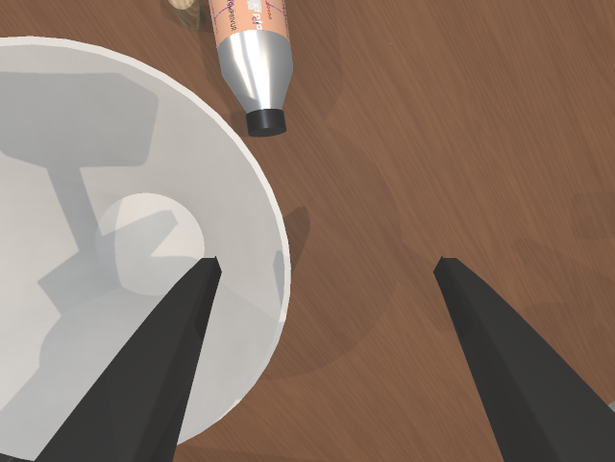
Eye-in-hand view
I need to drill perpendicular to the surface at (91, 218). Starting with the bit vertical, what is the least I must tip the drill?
49 deg
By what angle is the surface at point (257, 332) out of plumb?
39 deg
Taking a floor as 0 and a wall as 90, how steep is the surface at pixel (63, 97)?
50 deg
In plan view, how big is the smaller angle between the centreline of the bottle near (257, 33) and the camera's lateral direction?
82 deg
